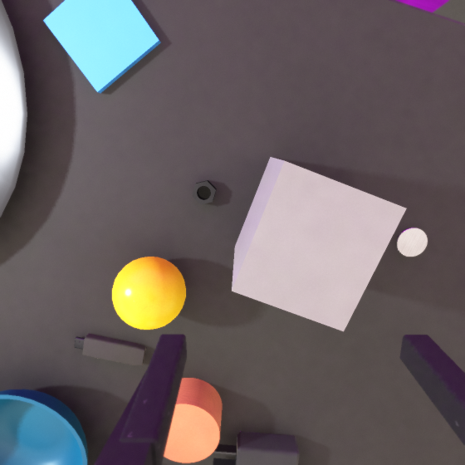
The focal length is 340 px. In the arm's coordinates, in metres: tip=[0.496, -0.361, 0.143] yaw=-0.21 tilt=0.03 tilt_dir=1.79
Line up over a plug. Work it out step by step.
Plug: at (111, 349)
Where the gripper would land: (275, 279)
Gap right in the picture: about -0.103 m
Gap up in the picture: about -0.076 m
Picture right, in the arm's axes = (cos(yaw), sin(yaw)) = (cos(-0.21), sin(-0.21)) = (0.978, -0.208)
Picture up, in the arm's axes = (-sin(yaw), cos(yaw)) = (0.208, 0.978)
Move = gap right * picture right + gap up * picture up = -0.103 * (0.978, -0.208) + (-0.076) * (0.208, 0.978) = (-0.117, -0.053) m
Target = tip + move = (0.496, -0.361) + (-0.117, -0.053) = (0.379, -0.414) m
Distance to move = sqrt((-0.117)^2 + (-0.053)^2) = 0.128 m
Already lined up (within 0.02 m)? 0.128 >= 0.02, so no
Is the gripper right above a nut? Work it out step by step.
Nut: at (200, 198)
Where the gripper would land: (275, 279)
Gap right in the picture: about -0.040 m
Gap up in the picture: about 0.025 m
Picture right, in the arm's axes = (cos(yaw), sin(yaw)) = (cos(-0.21), sin(-0.21)) = (0.978, -0.208)
Picture up, in the arm's axes = (-sin(yaw), cos(yaw)) = (0.208, 0.978)
Move = gap right * picture right + gap up * picture up = -0.040 * (0.978, -0.208) + 0.025 * (0.208, 0.978) = (-0.034, 0.033) m
Target = tip + move = (0.496, -0.361) + (-0.034, 0.033) = (0.462, -0.328) m
Distance to move = sqrt((-0.034)^2 + 0.033^2) = 0.047 m
Lined up (within 0.02 m)? 0.047 >= 0.02, so no
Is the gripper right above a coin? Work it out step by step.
Coin: at (411, 242)
Where the gripper would land: (275, 279)
Gap right in the picture: about 0.090 m
Gap up in the picture: about -0.002 m
Picture right, in the arm's axes = (cos(yaw), sin(yaw)) = (cos(-0.21), sin(-0.21)) = (0.978, -0.208)
Picture up, in the arm's axes = (-sin(yaw), cos(yaw)) = (0.208, 0.978)
Move = gap right * picture right + gap up * picture up = 0.090 * (0.978, -0.208) + (-0.002) * (0.208, 0.978) = (0.088, -0.021) m
Target = tip + move = (0.496, -0.361) + (0.088, -0.021) = (0.584, -0.382) m
Distance to move = sqrt(0.088^2 + (-0.021)^2) = 0.090 m
Lined up (within 0.02 m)? 0.090 >= 0.02, so no
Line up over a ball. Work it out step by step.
Ball: at (149, 293)
Where the gripper would land: (275, 279)
Gap right in the picture: about -0.065 m
Gap up in the picture: about -0.021 m
Picture right, in the arm's axes = (cos(yaw), sin(yaw)) = (cos(-0.21), sin(-0.21)) = (0.978, -0.208)
Picture up, in the arm's axes = (-sin(yaw), cos(yaw)) = (0.208, 0.978)
Move = gap right * picture right + gap up * picture up = -0.065 * (0.978, -0.208) + (-0.021) * (0.208, 0.978) = (-0.068, -0.007) m
Target = tip + move = (0.496, -0.361) + (-0.068, -0.007) = (0.428, -0.368) m
Distance to move = sqrt((-0.068)^2 + (-0.007)^2) = 0.068 m
Already lined up (within 0.02 m)? 0.068 >= 0.02, so no
